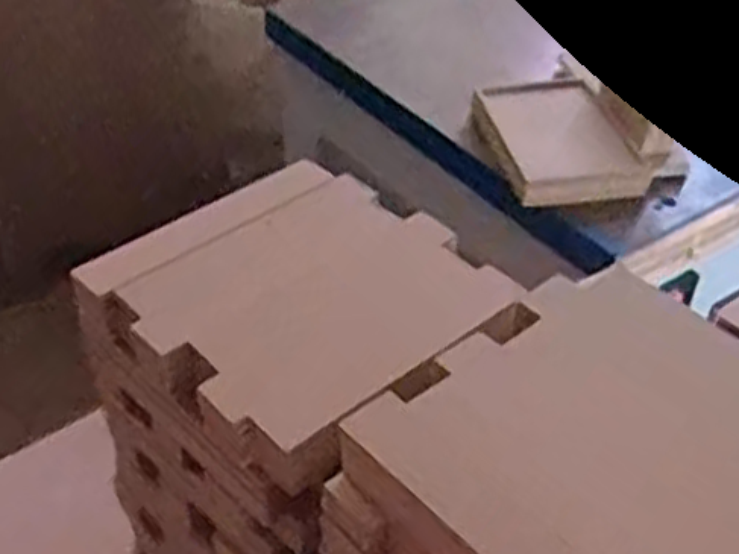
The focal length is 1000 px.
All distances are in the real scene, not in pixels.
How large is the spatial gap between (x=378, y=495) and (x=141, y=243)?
0.653ft

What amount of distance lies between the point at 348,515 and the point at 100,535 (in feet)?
1.132

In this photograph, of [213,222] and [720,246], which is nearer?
[213,222]

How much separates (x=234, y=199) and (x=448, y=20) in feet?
1.960

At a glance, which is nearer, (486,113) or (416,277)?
(416,277)

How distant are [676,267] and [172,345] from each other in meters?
0.515

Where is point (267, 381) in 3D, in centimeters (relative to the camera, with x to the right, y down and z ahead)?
(-4.7, 4.9, 46.3)

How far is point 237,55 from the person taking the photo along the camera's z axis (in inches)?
46.87

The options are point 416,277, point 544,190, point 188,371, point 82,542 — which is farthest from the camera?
point 544,190

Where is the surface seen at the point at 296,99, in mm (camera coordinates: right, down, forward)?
(-86, -210, 1183)

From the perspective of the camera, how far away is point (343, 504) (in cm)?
41.2

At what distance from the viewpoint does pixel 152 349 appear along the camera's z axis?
0.469 metres

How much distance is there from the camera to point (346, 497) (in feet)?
1.349

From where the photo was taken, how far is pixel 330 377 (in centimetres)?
47.3

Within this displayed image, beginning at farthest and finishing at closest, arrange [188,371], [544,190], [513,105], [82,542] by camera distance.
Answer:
1. [513,105]
2. [544,190]
3. [82,542]
4. [188,371]

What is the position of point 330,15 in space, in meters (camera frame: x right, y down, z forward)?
(-0.043, -0.284, 1.088)

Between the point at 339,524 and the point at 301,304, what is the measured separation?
123 millimetres

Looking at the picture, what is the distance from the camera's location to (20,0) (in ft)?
4.879

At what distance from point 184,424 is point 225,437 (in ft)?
0.150

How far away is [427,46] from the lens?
106.2cm

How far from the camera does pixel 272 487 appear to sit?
0.449 m

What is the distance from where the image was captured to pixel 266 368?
467 millimetres
